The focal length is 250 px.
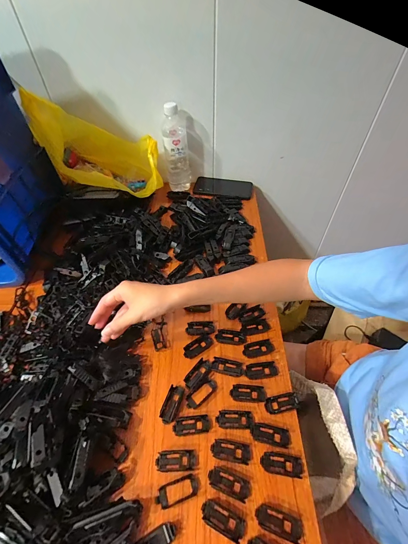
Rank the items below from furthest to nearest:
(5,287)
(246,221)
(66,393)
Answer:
(246,221)
(5,287)
(66,393)

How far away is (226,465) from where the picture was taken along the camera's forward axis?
0.320 m

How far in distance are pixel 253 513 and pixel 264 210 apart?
75.6 centimetres

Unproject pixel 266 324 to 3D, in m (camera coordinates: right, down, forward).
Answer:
(0.110, 0.092, 0.442)

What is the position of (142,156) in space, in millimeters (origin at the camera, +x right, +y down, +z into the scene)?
(-157, -293, 638)

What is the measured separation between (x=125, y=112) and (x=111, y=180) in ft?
0.631

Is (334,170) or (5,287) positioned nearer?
(5,287)

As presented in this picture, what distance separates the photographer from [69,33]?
0.526 meters

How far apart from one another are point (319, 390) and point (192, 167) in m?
0.662

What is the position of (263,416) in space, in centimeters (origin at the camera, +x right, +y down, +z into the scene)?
(8.5, 20.5, 35.6)

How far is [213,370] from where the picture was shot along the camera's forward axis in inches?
15.54

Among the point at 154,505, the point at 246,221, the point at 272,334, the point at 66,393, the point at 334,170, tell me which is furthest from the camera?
the point at 334,170

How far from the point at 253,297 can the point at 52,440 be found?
0.310 metres

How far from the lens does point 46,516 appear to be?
271 millimetres

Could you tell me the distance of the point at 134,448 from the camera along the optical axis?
13.21 inches

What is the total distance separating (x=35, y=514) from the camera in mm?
271

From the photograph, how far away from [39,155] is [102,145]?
15.0 cm

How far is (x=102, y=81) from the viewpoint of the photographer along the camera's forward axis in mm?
590

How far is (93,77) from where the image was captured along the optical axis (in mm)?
589

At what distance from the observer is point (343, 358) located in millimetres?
537

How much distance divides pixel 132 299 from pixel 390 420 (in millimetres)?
331

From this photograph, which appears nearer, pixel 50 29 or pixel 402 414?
pixel 402 414

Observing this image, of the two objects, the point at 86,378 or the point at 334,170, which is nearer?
the point at 86,378
